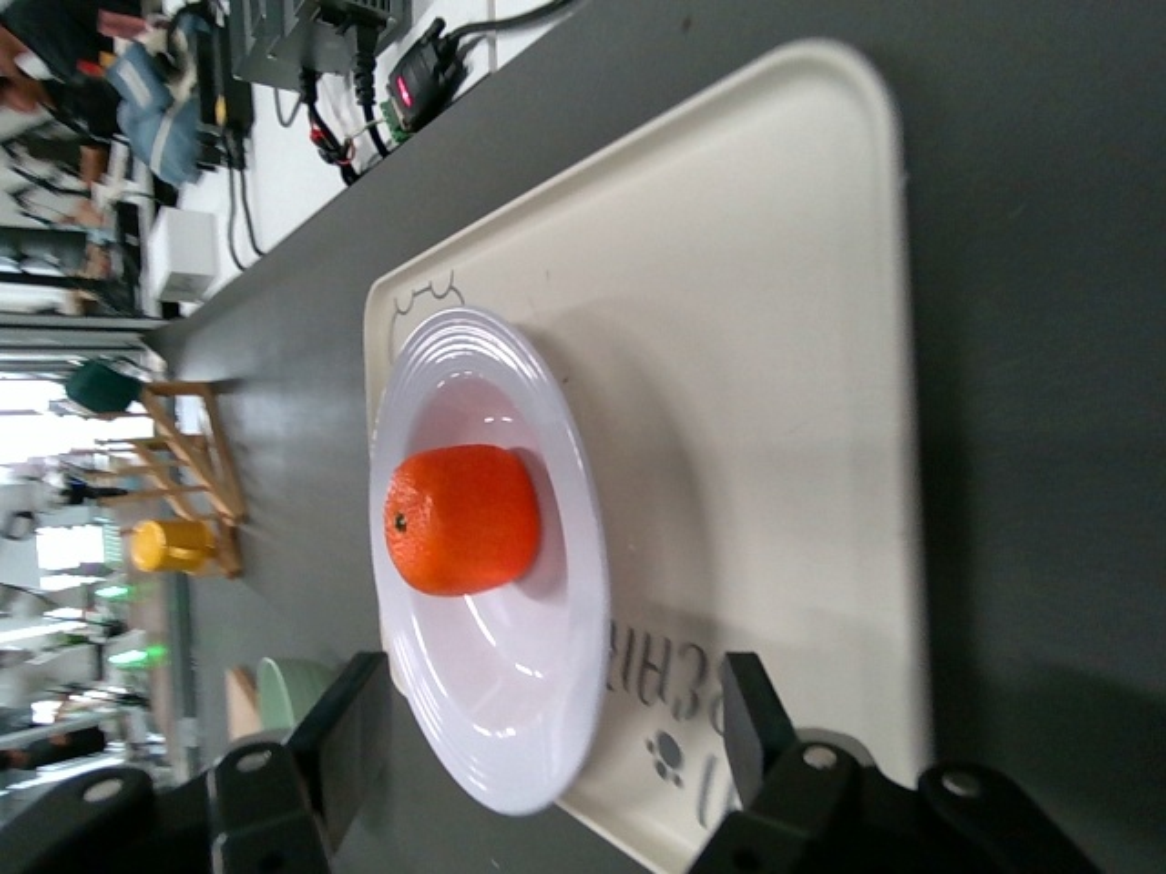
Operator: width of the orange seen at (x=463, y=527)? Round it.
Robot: Just about 7 cm.
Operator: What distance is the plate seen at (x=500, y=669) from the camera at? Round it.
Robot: That's 35 cm.
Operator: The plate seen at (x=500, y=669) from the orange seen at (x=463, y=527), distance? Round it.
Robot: The distance is about 10 cm.
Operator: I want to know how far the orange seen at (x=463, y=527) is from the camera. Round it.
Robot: It's about 29 cm away.
